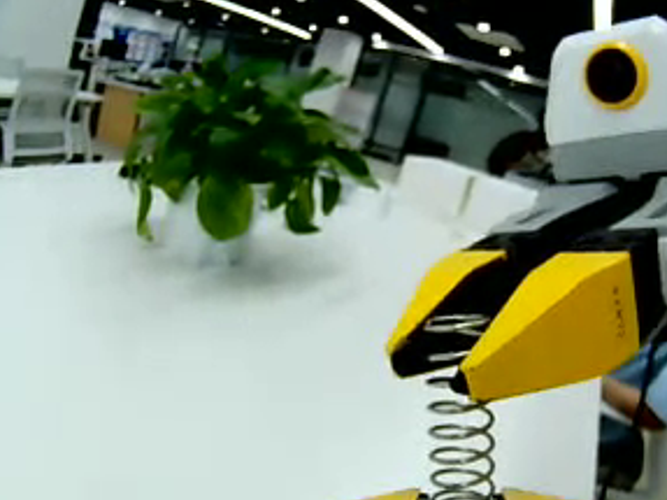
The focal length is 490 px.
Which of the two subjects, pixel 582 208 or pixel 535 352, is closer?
pixel 535 352

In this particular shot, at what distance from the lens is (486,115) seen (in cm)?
518.2

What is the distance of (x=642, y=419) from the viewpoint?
2.664 ft

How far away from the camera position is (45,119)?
2591 mm

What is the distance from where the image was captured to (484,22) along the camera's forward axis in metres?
5.140

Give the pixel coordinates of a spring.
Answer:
(458,445)

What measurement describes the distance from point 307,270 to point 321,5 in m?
5.829

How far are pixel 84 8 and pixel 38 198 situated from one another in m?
5.609

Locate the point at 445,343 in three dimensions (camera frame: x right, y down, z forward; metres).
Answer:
(0.025, 0.022, 0.110)

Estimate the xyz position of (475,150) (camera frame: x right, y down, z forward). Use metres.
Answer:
(1.546, -1.123, 5.231)

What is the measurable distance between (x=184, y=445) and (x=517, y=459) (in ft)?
0.968

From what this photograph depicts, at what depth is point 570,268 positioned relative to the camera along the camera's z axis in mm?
104

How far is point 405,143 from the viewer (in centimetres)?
537.8

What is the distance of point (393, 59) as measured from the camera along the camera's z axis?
17.487 ft

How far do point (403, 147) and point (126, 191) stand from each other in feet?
15.378

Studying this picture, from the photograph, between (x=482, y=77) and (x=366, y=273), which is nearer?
(x=366, y=273)

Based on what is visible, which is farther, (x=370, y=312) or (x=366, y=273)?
(x=366, y=273)

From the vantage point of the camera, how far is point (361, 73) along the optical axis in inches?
212.61
